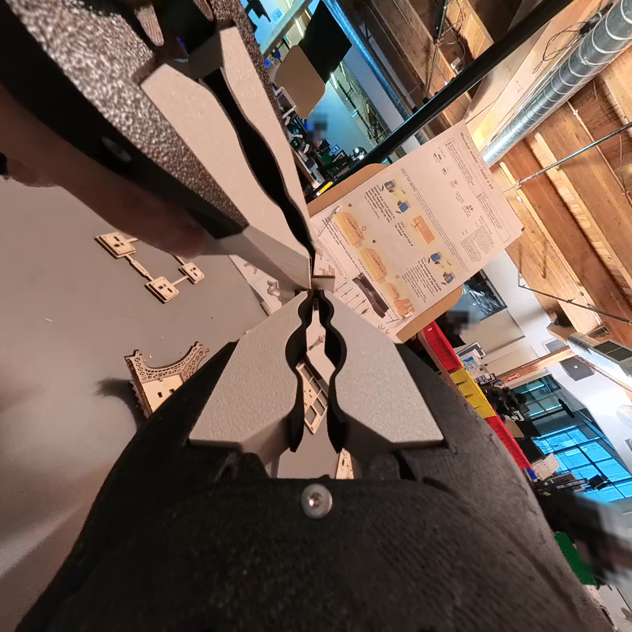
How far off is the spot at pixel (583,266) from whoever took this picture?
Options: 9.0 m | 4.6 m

4.6 m

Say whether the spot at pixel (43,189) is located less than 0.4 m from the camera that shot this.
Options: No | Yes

Yes

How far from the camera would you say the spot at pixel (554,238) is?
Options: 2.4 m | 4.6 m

4.6 m

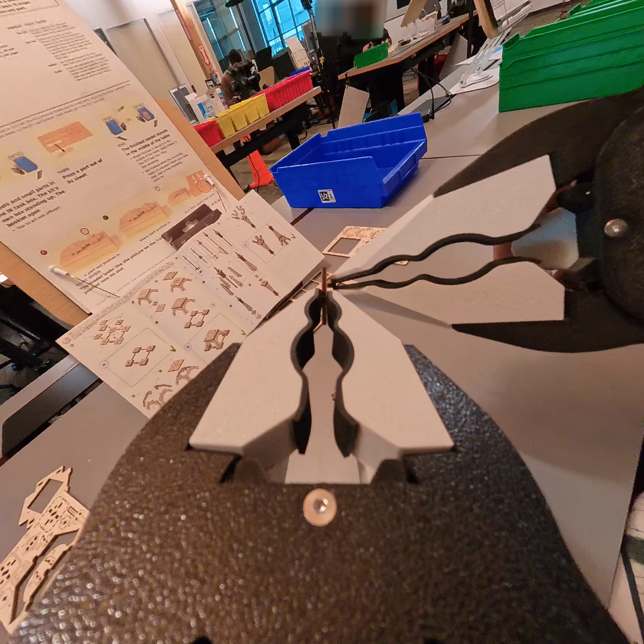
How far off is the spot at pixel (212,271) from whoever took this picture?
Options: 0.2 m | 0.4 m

0.4 m

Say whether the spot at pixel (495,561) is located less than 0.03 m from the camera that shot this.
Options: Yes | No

No

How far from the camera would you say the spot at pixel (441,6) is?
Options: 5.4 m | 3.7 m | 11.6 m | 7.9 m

3.7 m

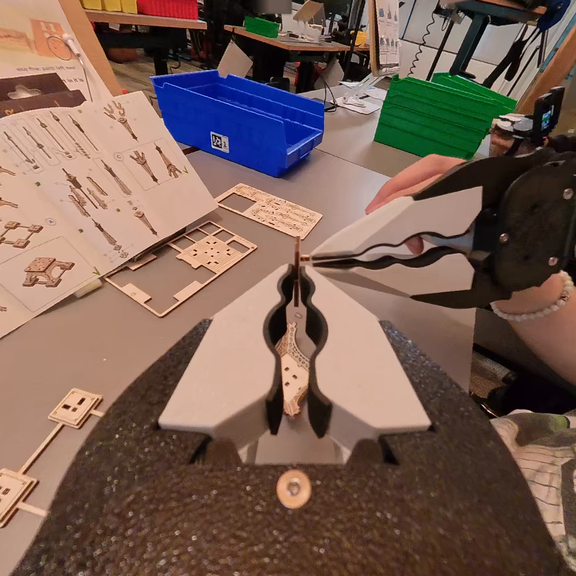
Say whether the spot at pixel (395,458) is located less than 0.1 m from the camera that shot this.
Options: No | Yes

Yes

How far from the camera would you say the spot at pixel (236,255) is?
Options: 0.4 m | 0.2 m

0.4 m

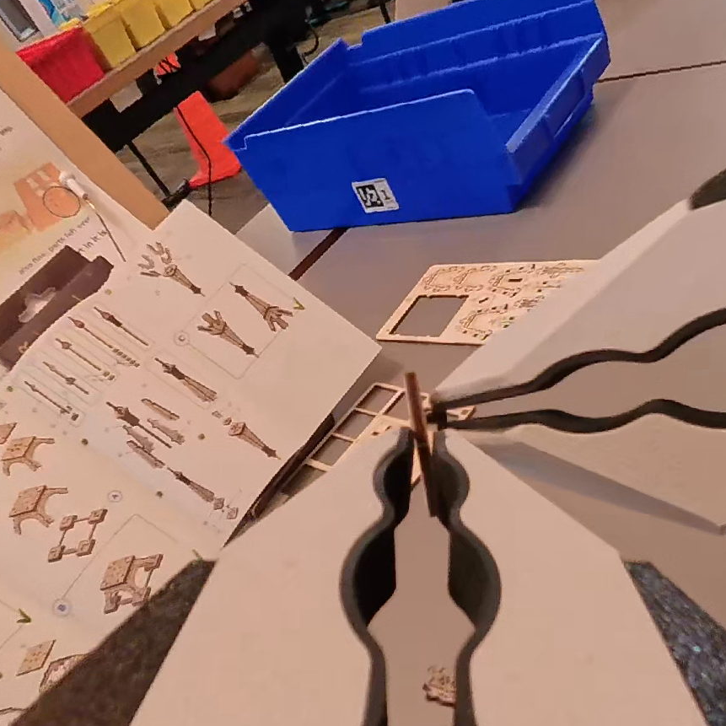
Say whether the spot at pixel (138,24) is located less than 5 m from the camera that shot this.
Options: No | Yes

Yes

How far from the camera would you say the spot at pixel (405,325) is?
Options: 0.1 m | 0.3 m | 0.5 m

0.5 m

